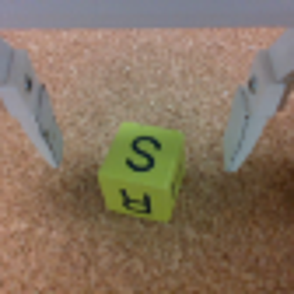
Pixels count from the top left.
I'd like to know the width of the tiny yellow block near (141,173). Round it. Write numbers in words.
Answer:
Three centimetres
Work out how far the brown cork board near (225,232) is from the tiny yellow block near (141,173). Round it. Write numbers in words.
Answer:
Five centimetres
Estimate how far from the lens the tiny yellow block near (141,173) is. Round it. Write numbers in words.
Answer:
Seventeen centimetres
